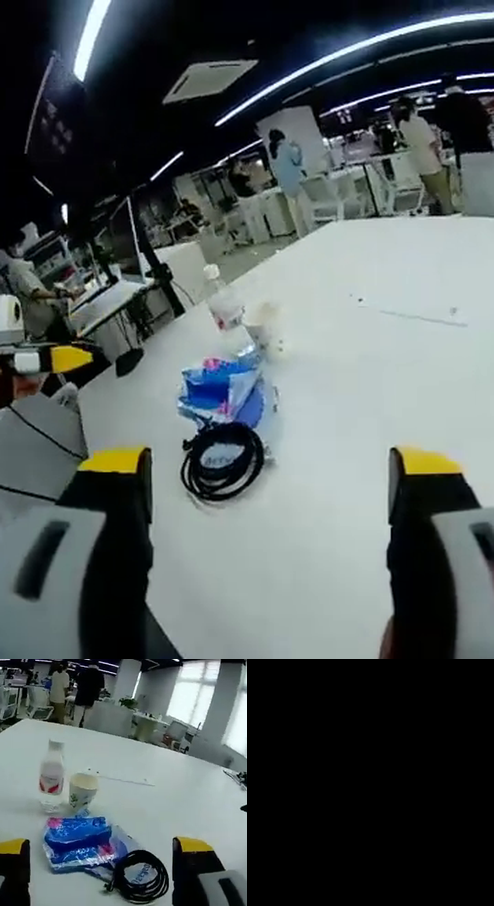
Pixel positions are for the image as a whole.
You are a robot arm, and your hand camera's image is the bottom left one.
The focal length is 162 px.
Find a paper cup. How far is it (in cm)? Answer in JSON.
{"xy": [82, 791], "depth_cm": 35.6}
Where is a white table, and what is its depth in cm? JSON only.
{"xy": [173, 794], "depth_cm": 59.4}
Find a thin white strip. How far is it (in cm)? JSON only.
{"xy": [120, 779], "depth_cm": 59.8}
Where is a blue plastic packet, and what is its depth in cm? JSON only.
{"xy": [77, 842], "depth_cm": 27.1}
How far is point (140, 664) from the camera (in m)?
5.02
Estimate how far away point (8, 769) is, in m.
0.47
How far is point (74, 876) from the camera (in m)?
0.24
